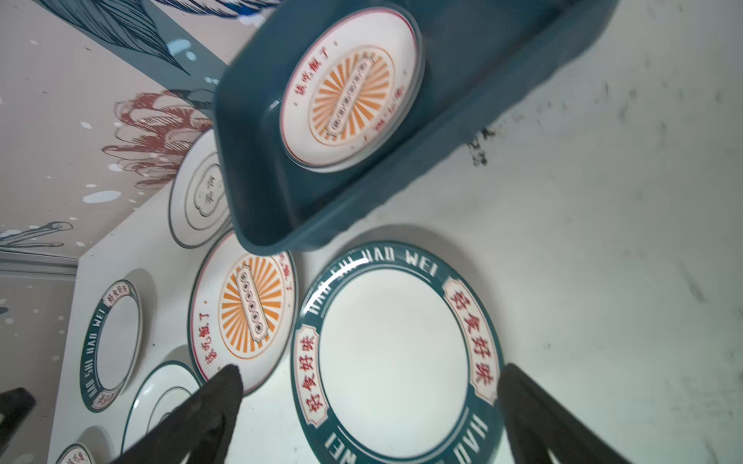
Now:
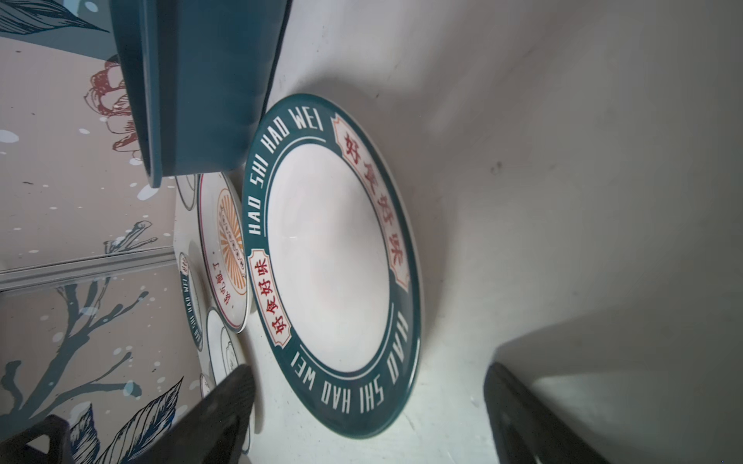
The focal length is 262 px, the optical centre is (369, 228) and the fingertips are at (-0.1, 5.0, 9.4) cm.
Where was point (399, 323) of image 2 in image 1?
[473, 422]
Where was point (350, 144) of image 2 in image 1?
[459, 297]
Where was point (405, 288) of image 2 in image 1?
[488, 401]
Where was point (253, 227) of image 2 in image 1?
[313, 307]
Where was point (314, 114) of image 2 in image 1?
[431, 265]
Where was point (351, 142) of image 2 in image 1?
[462, 297]
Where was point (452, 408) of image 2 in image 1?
out of view
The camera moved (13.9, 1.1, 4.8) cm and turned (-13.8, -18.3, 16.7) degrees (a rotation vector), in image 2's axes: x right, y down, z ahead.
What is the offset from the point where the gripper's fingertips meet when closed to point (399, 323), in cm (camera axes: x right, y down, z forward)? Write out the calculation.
In image 1: (473, 422)
Lens distortion: small
With the camera's turn undone = (473, 422) rotated by (13.8, 18.3, -16.7) degrees = (615, 318)
Disparity in x = 615 - 399 = 216 px
Pixels from centre = 615 - 369 = 246 px
Depth = (focal length · move right - pixels from centre · move ahead) / disparity = (262 · 13.9 - 246 · 4.8) / 216 = (3641.8 - 1180.8) / 216 = 2461 / 216 = 11.4 cm
Right of the camera ≈ 1.3 cm
Down from the camera ≈ 3.9 cm
From the fingertips = (right, down, depth) - fingertips = (1.3, 3.9, 11.4) - (-0.1, 5.0, 9.4) = (1.4, -1.1, 2.0) cm
Between the fingers? no
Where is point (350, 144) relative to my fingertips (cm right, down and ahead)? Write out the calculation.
In image 1: (459, 297)
Lens distortion: small
With the camera's turn undone = (459, 297) rotated by (13.8, 18.3, -16.7) degrees = (574, 193)
Disparity in x = 574 - 350 = 224 px
Pixels from centre = 574 - 369 = 205 px
Depth = (focal length · move right - pixels from centre · move ahead) / disparity = (262 · 13.9 - 205 · 4.8) / 224 = (3641.8 - 984) / 224 = 2657.8 / 224 = 11.9 cm
Right of the camera ≈ -0.9 cm
Down from the camera ≈ -3.6 cm
From the fingertips = (right, down, depth) - fingertips = (-0.9, -3.6, 11.9) - (-0.1, 5.0, 9.4) = (-0.8, -8.6, 2.5) cm
Between the fingers? no
